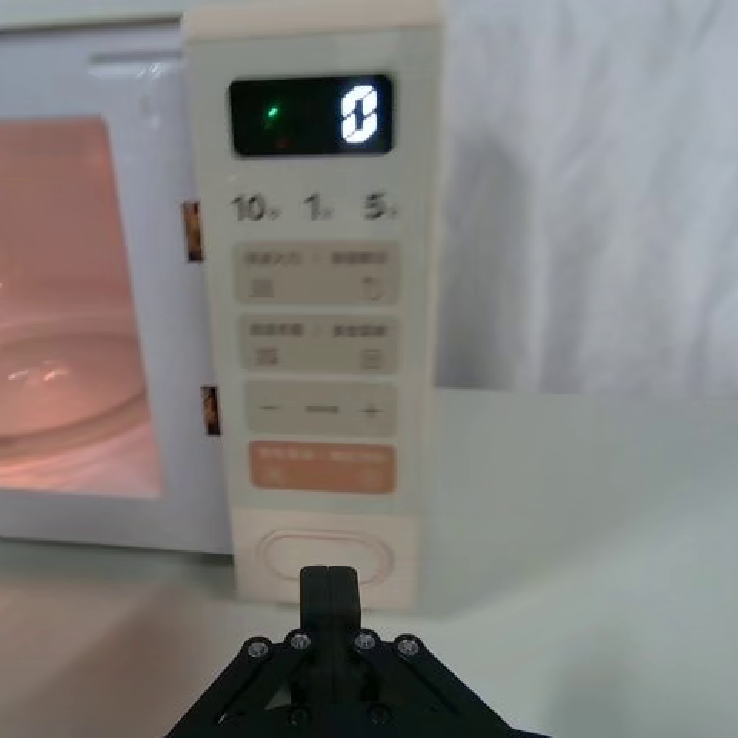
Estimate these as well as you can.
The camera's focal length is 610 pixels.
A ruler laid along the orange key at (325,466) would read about 0.058 meters.
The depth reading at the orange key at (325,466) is 0.244 meters.
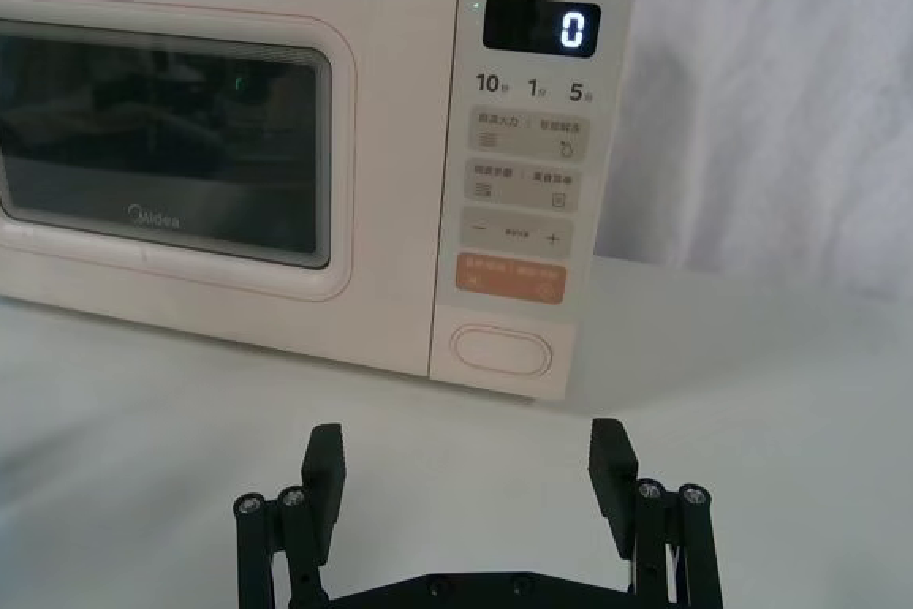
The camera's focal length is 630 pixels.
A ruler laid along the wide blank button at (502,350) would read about 0.058 meters.
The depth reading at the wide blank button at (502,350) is 0.357 meters.
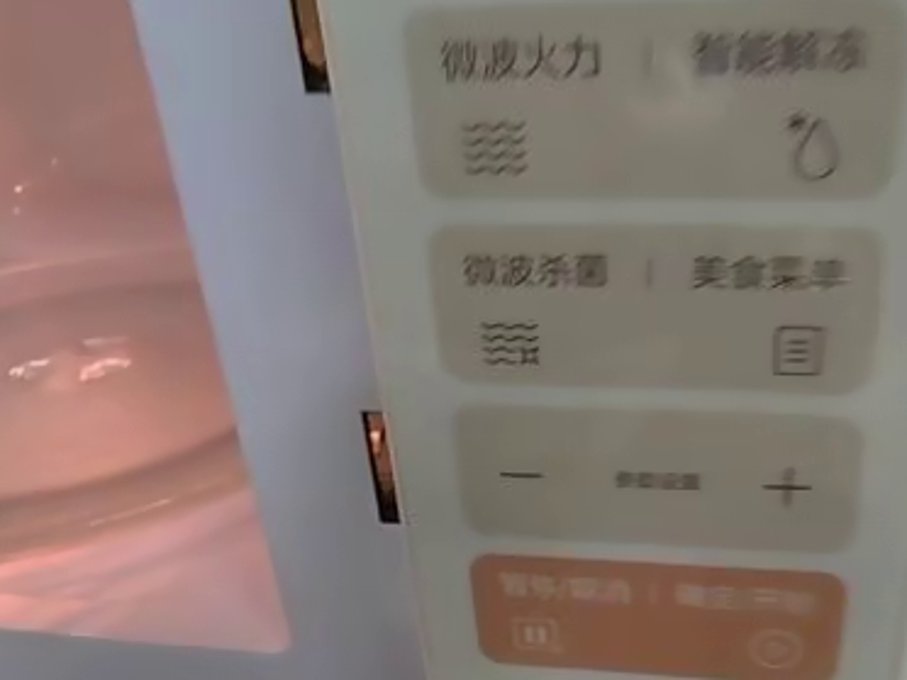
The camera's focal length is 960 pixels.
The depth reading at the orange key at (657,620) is 0.155 meters.
